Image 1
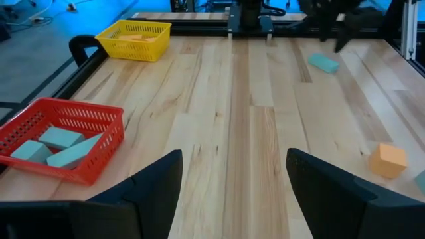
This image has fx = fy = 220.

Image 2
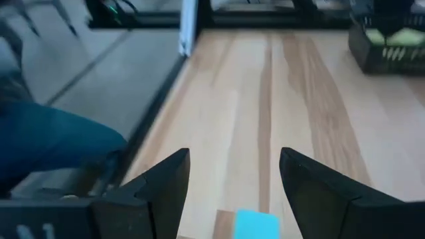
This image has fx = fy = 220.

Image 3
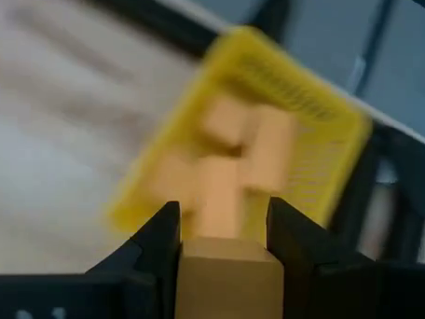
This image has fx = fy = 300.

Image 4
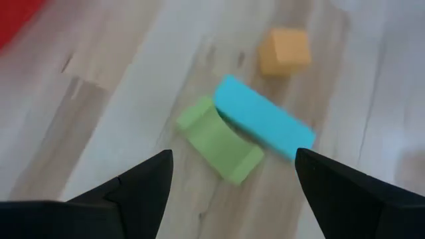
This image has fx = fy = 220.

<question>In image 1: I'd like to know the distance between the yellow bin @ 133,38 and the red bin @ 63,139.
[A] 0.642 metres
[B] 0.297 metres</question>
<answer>[B]</answer>
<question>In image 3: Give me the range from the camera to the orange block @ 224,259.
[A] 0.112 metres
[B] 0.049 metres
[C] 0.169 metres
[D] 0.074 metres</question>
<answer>[D]</answer>
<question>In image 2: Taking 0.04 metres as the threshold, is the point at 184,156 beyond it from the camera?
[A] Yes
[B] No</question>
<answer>[A]</answer>
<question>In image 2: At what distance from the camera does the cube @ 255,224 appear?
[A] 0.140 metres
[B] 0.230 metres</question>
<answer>[A]</answer>
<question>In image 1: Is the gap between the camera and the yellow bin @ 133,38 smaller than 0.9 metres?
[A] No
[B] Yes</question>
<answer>[B]</answer>
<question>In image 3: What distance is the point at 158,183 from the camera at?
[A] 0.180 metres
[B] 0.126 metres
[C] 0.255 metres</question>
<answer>[A]</answer>
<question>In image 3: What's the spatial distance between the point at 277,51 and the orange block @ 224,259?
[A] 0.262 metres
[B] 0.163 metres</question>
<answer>[B]</answer>
